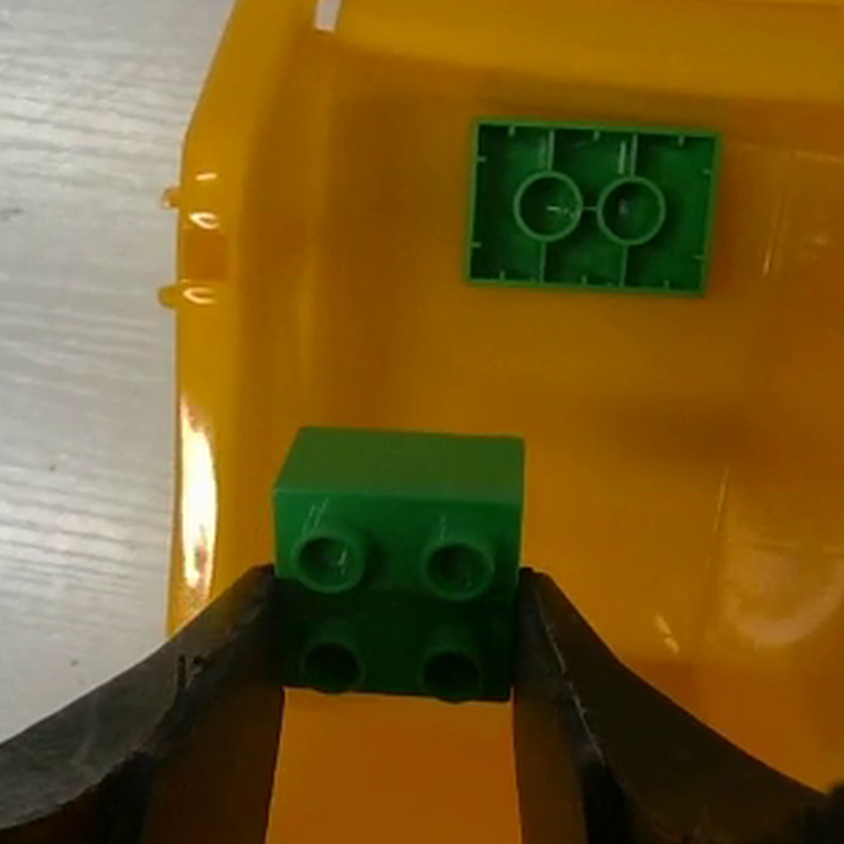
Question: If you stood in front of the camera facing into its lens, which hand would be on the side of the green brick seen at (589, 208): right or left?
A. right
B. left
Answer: B.

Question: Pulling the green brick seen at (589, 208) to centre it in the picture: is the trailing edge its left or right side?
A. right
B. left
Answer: A.

